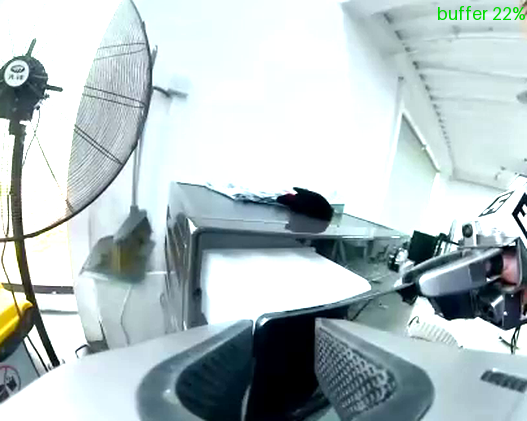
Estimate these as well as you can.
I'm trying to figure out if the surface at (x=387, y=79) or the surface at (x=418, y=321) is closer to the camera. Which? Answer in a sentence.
Looking at the surface at (x=387, y=79) and the surface at (x=418, y=321), the camera sits closer to the surface at (x=418, y=321).
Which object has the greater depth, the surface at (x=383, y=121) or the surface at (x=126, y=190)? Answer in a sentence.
Between the surface at (x=126, y=190) and the surface at (x=383, y=121), the one that lies farther from the camera is the surface at (x=383, y=121).
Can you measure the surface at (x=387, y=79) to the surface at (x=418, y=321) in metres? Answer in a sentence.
Between the surface at (x=387, y=79) and the surface at (x=418, y=321), the distance is 2.35 m.
